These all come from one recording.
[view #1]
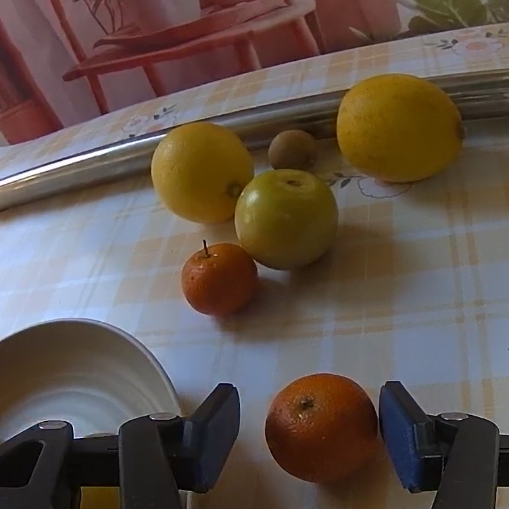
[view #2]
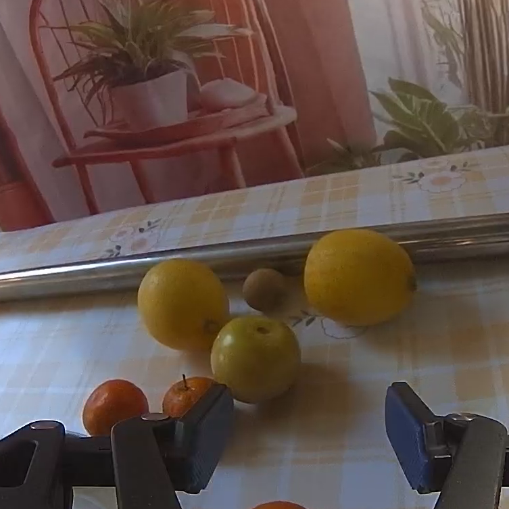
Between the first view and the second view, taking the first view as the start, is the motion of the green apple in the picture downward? yes
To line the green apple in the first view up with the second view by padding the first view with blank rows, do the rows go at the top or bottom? top
